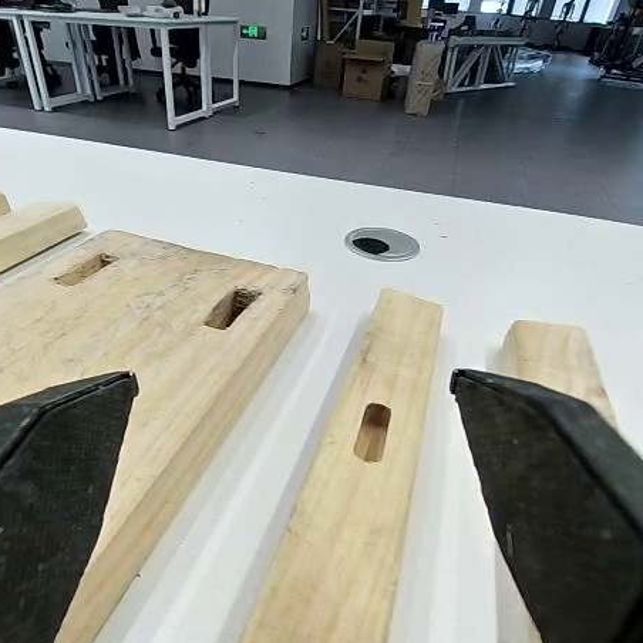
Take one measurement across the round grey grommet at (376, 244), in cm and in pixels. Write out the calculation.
True span ≈ 5.9 cm
Edges: (346, 244), (418, 244)
Span in pixels = 418 - 346 = 72 px
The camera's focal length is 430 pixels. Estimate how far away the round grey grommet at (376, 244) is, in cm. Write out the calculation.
Distance = focal length · true span / span in pixels = 430 · 5.9 / 72 = 35.2 cm
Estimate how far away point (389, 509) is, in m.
0.140
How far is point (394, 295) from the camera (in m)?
0.248
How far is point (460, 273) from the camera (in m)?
0.315
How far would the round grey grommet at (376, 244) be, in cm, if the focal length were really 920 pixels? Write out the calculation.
Distance = focal length · true span / span in pixels = 920 · 5.9 / 72 = 75.4 cm
